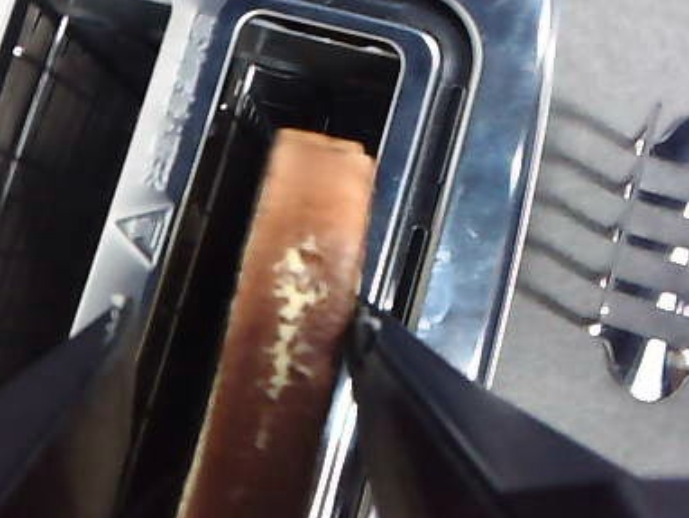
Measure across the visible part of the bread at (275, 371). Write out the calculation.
True span ≈ 1.7 cm
Edges: (221, 357), (333, 386)
Span in pixels = √((333 − 221)² + (386 − 357)²) = 116 px
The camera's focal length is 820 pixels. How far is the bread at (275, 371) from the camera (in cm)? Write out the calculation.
Distance = focal length × true span ÷ span in pixels = 820 × 1.7 ÷ 116 = 12.0 cm
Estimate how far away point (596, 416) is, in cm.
32.8
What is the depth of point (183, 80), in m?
0.183
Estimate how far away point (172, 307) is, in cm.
18.3
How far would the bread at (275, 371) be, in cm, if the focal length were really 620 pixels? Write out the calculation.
Distance = focal length × true span ÷ span in pixels = 620 × 1.7 ÷ 116 = 9.1 cm
